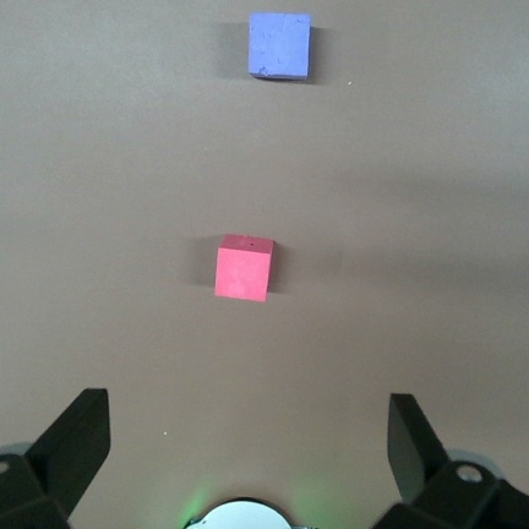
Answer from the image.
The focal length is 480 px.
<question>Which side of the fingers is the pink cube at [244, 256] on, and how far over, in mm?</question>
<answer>Left 30 millimeters</answer>
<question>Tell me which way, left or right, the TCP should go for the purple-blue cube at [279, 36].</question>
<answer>Right</answer>
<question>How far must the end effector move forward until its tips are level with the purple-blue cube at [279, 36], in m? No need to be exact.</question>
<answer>0.33 meters</answer>
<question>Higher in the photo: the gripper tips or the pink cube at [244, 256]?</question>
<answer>The pink cube at [244, 256]</answer>
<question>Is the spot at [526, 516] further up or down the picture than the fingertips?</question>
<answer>Down</answer>
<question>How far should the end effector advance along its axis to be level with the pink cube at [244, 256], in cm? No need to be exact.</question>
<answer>38 centimeters</answer>
